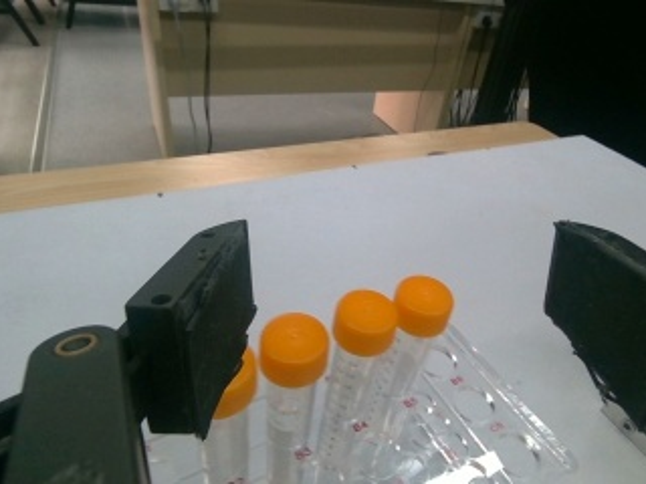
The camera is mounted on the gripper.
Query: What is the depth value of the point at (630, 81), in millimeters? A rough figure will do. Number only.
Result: 1108
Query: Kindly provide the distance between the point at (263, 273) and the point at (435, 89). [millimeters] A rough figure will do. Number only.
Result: 1686
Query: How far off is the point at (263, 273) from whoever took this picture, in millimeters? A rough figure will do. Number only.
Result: 332
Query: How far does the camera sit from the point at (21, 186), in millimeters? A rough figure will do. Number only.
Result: 428
